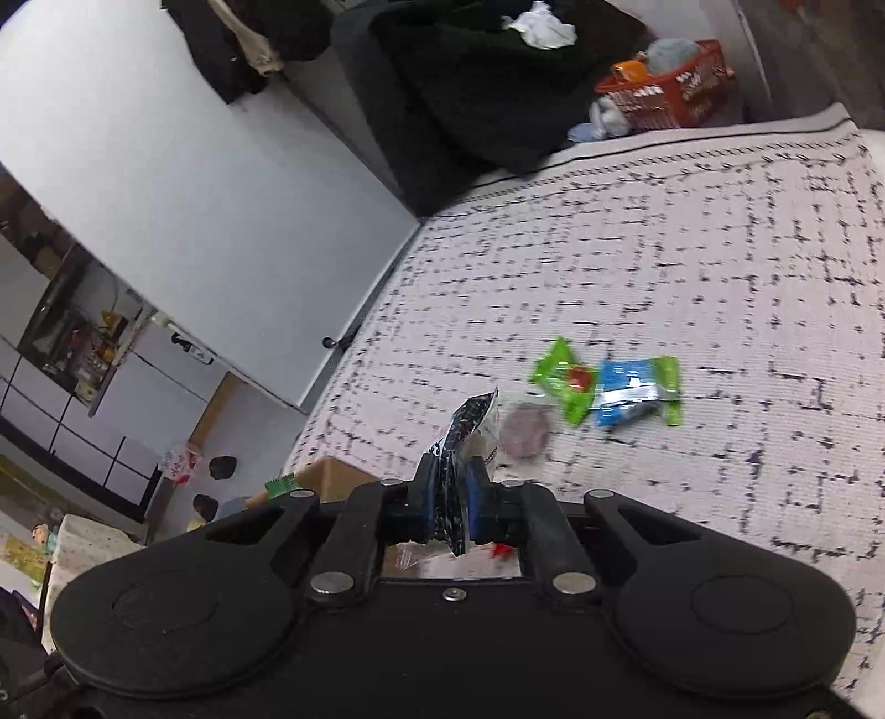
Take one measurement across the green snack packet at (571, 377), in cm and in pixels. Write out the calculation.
Actual size ≈ 3.2 cm
Opposite edges: (552, 395), (584, 366)
Size in the image = √((584 − 552)² + (395 − 366)²) = 43 px
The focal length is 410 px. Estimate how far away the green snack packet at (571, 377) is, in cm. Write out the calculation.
Depth = focal length × actual size / size in the image = 410 × 3.2 / 43 = 30.5 cm
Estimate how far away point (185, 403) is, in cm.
219.4
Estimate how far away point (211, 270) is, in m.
1.194
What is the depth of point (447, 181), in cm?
57.4
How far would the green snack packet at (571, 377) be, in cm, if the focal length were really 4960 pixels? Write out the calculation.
Depth = focal length × actual size / size in the image = 4960 × 3.2 / 43 = 369.1 cm
